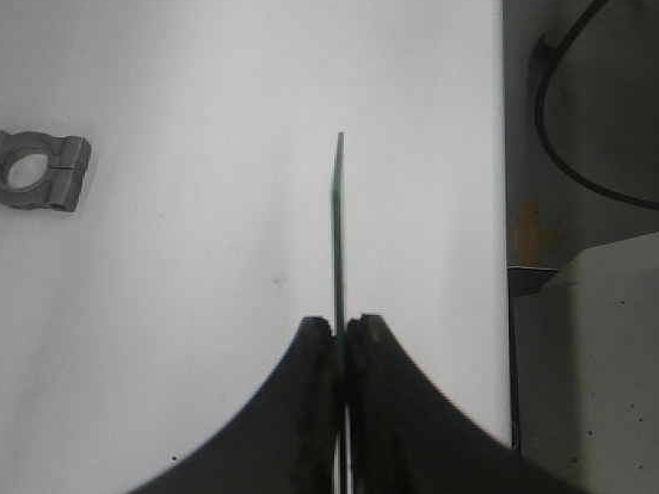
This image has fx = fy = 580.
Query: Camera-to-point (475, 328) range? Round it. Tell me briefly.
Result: 28 cm from the camera.
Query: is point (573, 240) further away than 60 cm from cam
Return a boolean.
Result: True
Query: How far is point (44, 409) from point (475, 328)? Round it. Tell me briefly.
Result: Straight line: 20 cm.
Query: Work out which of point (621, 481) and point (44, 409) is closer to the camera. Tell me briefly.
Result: Point (44, 409), I think.
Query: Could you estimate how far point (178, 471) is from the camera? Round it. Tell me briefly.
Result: 7 cm, roughly.
